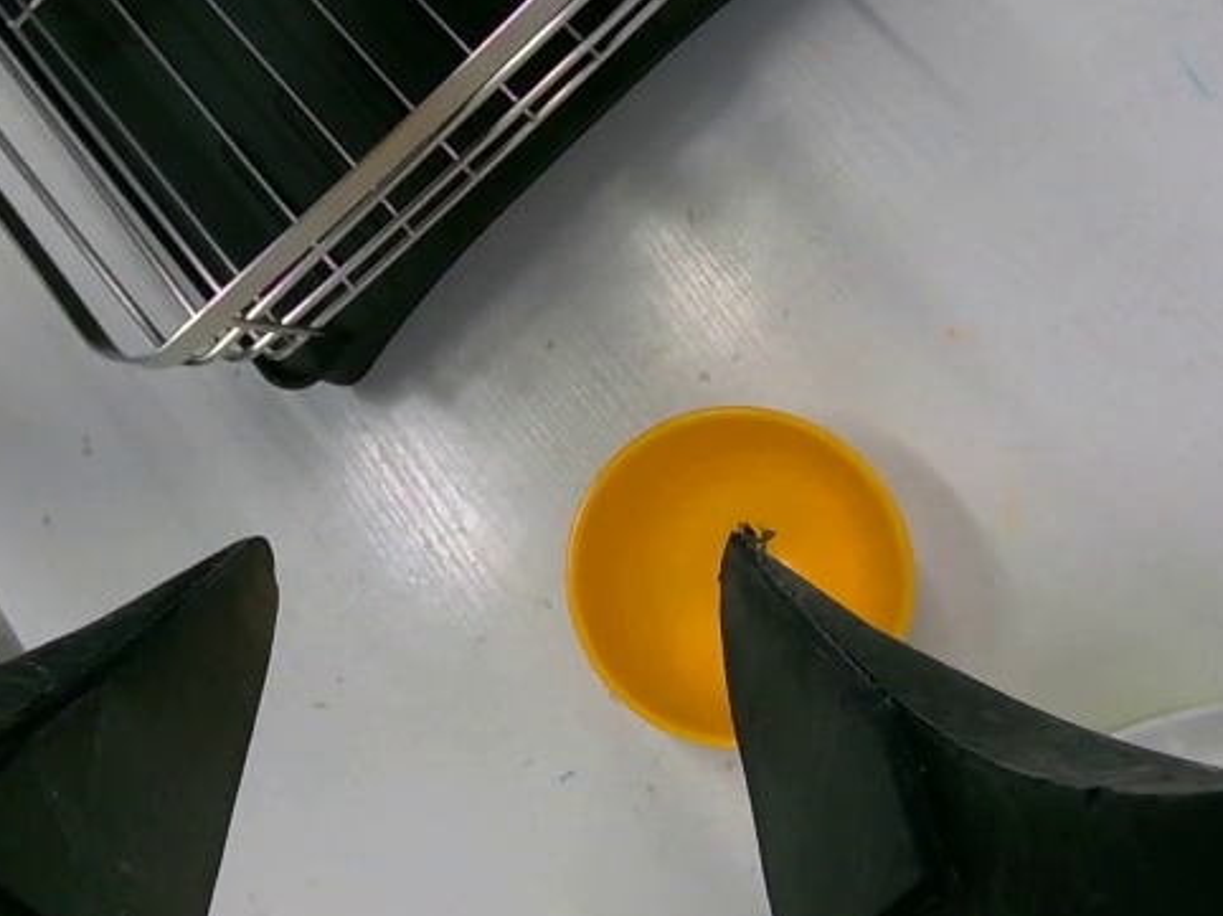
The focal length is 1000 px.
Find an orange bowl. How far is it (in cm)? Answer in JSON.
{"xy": [673, 600], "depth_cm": 36.3}
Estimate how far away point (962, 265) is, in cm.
36.7
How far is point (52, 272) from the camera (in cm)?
31.4
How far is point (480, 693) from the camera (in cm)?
40.4
